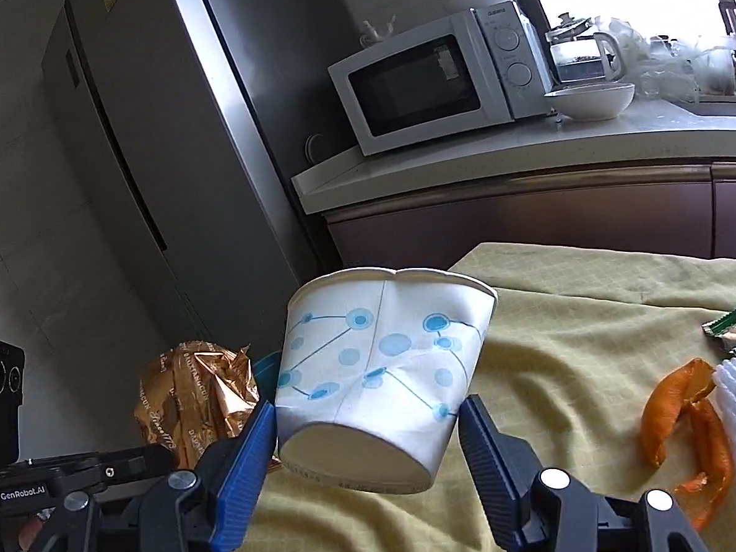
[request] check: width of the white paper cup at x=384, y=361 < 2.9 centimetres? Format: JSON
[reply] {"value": false}
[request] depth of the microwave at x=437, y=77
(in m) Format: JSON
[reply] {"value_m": 0.646}
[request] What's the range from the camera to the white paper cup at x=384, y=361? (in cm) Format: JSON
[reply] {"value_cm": 12.1}
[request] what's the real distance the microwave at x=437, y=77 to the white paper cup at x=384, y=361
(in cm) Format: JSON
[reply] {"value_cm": 73.1}
